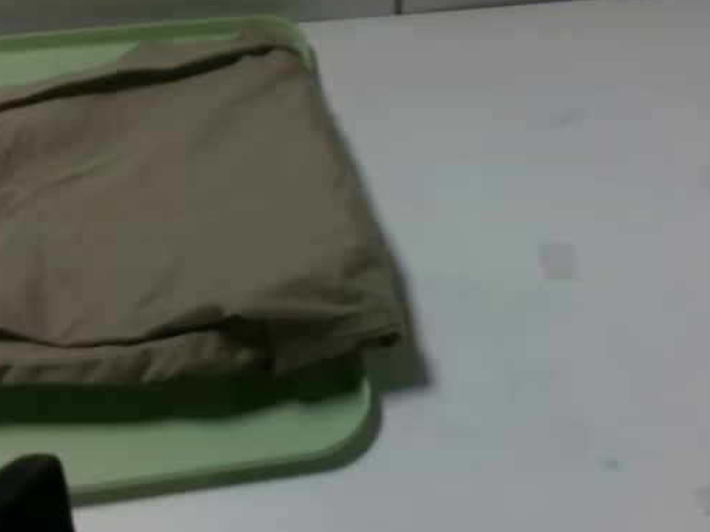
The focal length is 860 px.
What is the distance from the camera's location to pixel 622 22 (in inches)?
26.37

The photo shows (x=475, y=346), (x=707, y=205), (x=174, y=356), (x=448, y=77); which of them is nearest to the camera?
(x=174, y=356)

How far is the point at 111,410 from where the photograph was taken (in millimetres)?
443

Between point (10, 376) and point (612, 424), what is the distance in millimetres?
291

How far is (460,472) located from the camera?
416 millimetres

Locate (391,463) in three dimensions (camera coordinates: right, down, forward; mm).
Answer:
(18, 96, 420)

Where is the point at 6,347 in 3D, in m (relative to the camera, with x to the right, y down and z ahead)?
(-0.164, 0.039, 0.419)

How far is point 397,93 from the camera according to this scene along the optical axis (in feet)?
2.029

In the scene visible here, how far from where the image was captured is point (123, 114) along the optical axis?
1.787 feet

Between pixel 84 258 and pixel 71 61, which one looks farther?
pixel 71 61

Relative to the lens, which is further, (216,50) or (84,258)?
(216,50)

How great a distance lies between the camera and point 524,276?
0.499 m

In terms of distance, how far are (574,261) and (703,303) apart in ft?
0.247

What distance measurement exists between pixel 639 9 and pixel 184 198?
1.325ft

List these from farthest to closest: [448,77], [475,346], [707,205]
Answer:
[448,77], [707,205], [475,346]

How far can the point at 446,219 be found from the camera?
0.532 m

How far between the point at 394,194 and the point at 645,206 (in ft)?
0.512

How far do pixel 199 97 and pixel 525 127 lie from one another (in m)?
0.217

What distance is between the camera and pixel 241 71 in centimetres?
55.4

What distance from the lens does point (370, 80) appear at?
2.061 feet

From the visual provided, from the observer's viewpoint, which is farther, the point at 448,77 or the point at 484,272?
the point at 448,77

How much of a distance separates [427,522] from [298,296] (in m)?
0.121

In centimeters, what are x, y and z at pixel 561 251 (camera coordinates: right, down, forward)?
(12.3, -0.9, 51.2)
